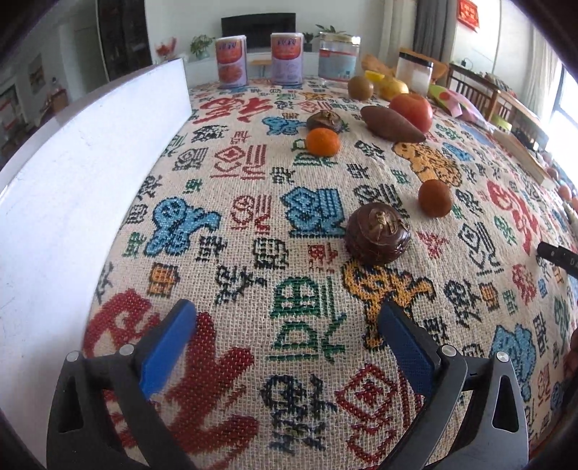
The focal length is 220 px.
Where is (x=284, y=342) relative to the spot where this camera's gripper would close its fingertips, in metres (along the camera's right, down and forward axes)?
(-0.001, 0.017, -0.027)

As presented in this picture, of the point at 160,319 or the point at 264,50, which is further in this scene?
the point at 264,50

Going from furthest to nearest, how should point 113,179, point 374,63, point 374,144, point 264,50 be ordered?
point 264,50
point 374,63
point 374,144
point 113,179

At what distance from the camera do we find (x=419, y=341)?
6.9 cm

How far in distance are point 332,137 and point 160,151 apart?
0.186 m

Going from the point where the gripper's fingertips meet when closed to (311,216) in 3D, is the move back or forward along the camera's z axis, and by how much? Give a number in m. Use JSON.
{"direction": "forward", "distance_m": 0.025}

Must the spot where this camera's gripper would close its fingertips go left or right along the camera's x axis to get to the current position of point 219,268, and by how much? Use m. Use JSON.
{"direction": "left", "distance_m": 0.040}

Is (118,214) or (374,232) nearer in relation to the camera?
(374,232)

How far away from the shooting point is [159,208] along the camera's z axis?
161 mm

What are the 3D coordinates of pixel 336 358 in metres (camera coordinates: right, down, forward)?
(0.025, 0.059, 0.098)

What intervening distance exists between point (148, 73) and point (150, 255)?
0.612 feet

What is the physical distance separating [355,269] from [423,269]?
0.047 metres

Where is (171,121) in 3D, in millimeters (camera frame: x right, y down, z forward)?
(-144, -147, 223)

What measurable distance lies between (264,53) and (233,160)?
2.707 m

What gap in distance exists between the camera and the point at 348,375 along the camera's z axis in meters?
0.092

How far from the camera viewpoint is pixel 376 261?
0.121m

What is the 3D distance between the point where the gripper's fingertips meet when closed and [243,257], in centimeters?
3.5

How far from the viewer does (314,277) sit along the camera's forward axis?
0.126m

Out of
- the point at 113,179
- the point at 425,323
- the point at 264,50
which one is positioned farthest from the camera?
the point at 264,50

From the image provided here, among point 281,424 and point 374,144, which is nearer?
point 281,424

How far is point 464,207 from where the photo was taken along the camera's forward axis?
16.7 centimetres

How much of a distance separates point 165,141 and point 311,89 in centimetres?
29.4

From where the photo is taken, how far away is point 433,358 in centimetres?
5.9

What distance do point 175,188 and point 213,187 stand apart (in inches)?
1.51

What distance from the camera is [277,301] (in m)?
0.118

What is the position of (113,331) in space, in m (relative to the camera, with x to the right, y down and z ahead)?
(-0.107, 0.057, 0.098)

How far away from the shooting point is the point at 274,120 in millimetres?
256
